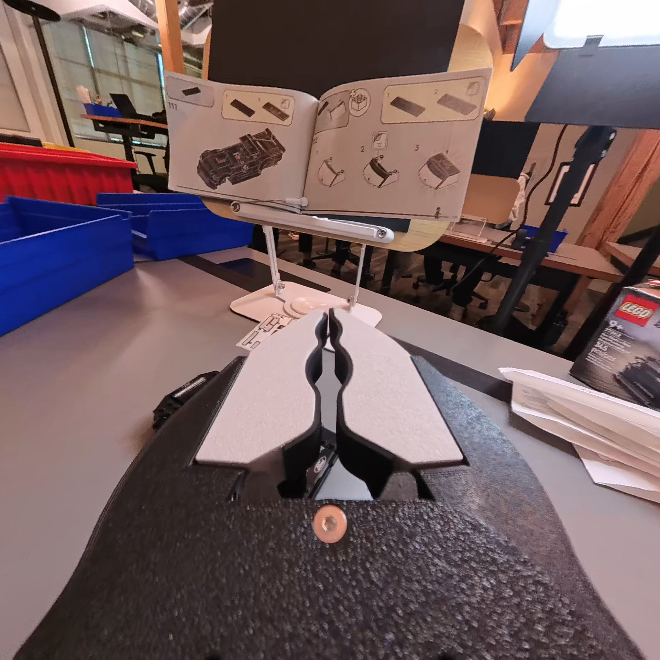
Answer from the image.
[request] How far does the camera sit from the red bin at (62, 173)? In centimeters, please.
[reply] It's about 61.2 cm away.
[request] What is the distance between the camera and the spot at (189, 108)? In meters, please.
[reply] 0.337 m, roughly.
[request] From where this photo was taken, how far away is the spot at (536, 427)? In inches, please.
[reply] Its depth is about 12.1 in.
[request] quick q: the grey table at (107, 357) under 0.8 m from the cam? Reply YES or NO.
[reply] YES
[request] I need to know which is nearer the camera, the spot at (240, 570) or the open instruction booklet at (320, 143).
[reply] The spot at (240, 570), by the look of it.
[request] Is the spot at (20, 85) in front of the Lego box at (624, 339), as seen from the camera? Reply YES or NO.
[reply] NO
